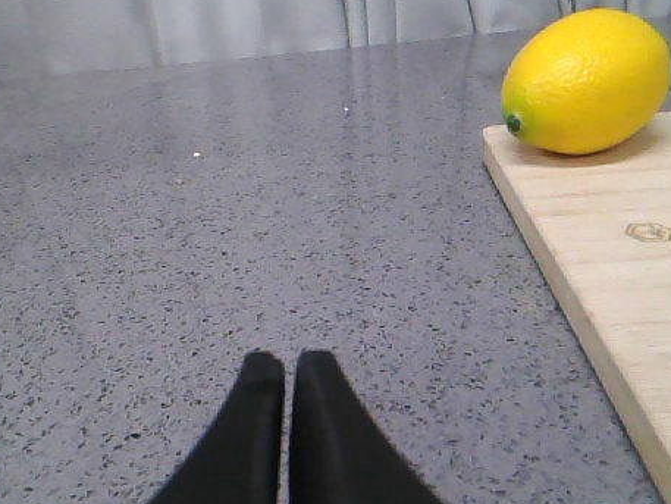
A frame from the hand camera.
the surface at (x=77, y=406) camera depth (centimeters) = 25.4
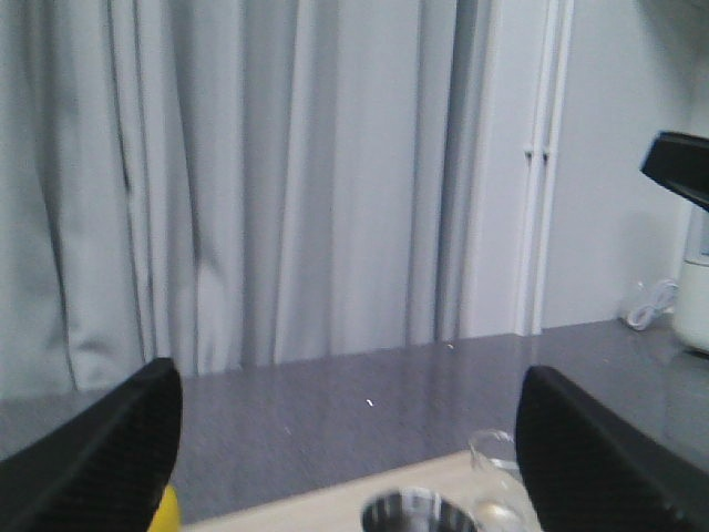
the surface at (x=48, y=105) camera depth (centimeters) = 61.4
